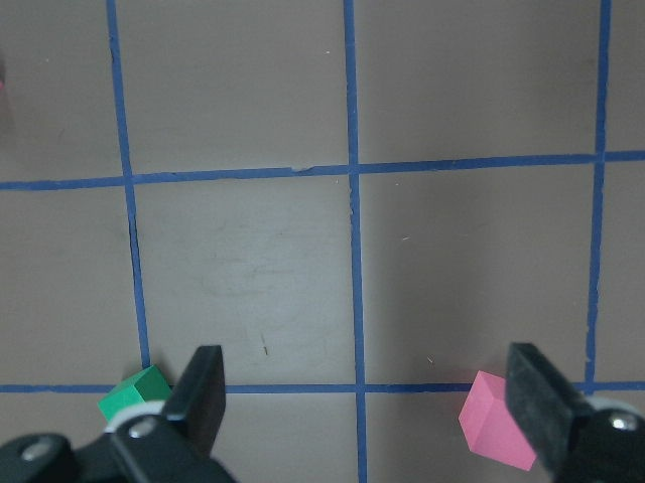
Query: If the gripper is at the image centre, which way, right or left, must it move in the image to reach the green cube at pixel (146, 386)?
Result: left
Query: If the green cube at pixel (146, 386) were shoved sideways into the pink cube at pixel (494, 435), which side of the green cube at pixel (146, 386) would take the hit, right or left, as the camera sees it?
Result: right
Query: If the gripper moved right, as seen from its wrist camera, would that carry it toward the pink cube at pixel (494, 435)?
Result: yes
